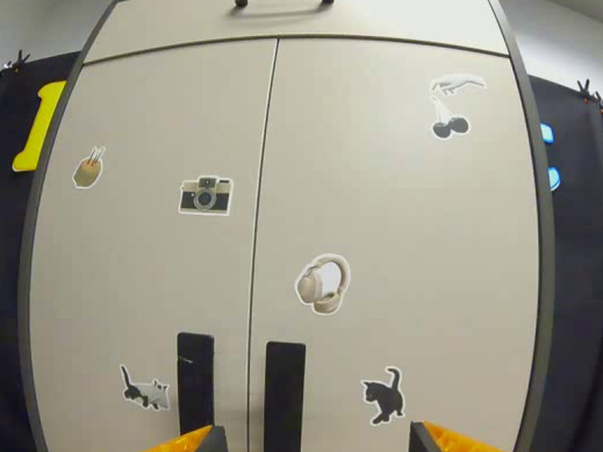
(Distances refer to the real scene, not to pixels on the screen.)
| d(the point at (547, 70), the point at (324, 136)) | 46.9 inches |
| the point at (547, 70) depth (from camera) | 39.2 inches |
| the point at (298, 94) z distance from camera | 13.7 inches |
